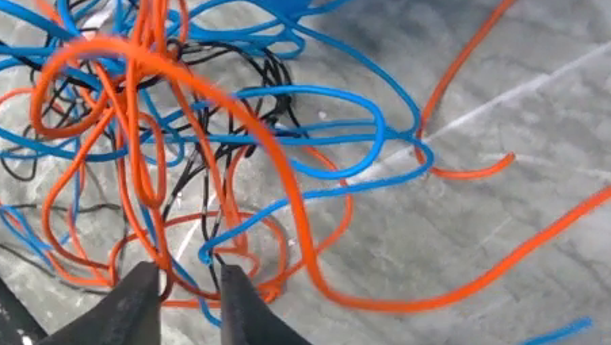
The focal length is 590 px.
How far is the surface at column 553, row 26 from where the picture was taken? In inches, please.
The surface at column 553, row 26 sits about 7.1 inches away.
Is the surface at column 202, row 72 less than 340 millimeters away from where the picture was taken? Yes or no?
yes
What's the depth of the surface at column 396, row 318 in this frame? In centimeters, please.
I'd estimate 19.5 centimeters.
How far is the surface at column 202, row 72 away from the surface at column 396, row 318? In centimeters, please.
They're about 10.7 centimeters apart.
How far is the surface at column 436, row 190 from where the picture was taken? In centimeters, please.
That's 19.0 centimeters.
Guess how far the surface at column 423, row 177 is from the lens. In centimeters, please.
19.1 centimeters from the camera.
